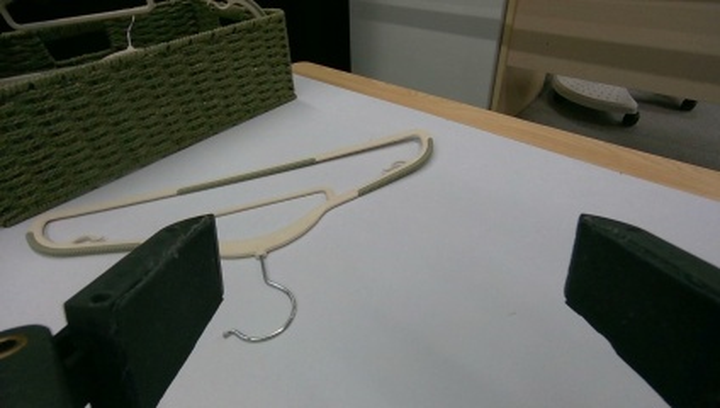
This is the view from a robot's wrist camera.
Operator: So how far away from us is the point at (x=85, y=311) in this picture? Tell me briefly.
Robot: About 0.055 meters from the camera.
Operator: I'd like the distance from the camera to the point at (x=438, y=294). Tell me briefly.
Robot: 0.266 meters.
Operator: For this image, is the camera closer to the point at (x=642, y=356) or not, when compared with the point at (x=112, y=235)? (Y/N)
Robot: Y
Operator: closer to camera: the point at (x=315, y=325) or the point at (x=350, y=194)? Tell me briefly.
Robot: Closer: the point at (x=315, y=325)
